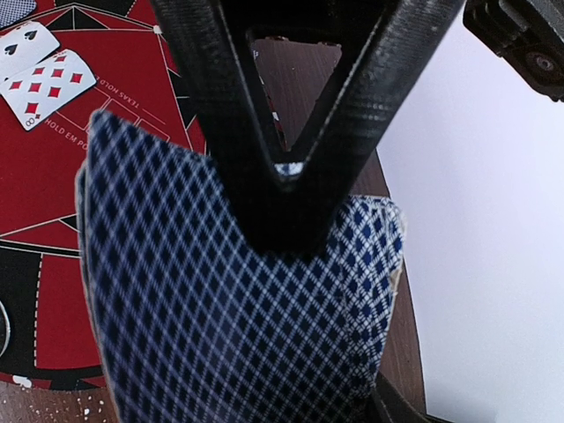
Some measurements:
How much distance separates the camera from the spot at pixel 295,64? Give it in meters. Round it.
Around 0.46 m.
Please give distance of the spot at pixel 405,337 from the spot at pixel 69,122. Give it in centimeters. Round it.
Straight line: 56 cm.
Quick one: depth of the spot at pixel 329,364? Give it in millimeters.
It's roughly 59 mm from the lens.
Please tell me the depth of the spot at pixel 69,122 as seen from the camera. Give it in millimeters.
Maybe 210 mm.
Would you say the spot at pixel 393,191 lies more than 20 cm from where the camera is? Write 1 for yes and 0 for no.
1
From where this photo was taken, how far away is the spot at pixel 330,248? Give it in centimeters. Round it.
It's about 6 cm away.
